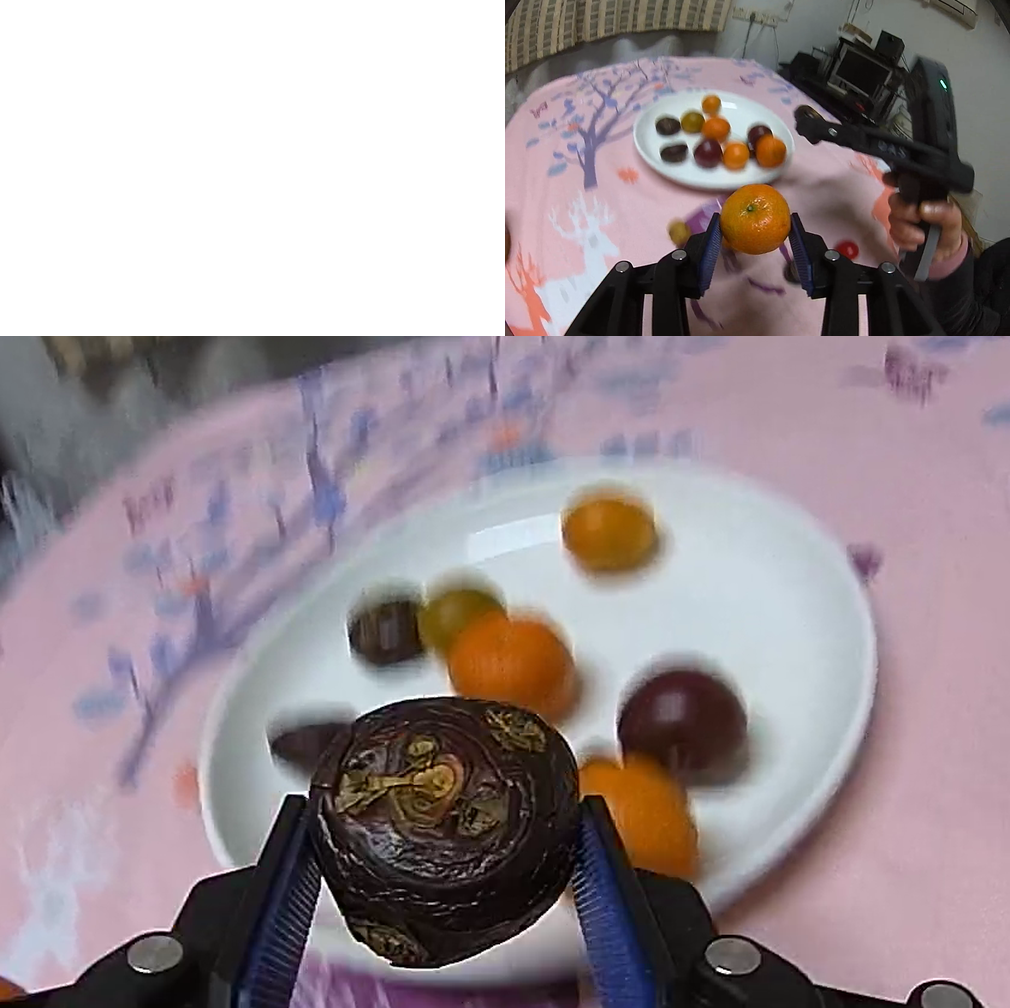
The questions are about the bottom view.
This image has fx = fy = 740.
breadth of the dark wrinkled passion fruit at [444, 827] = 4 cm
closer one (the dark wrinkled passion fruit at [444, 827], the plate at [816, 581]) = the dark wrinkled passion fruit
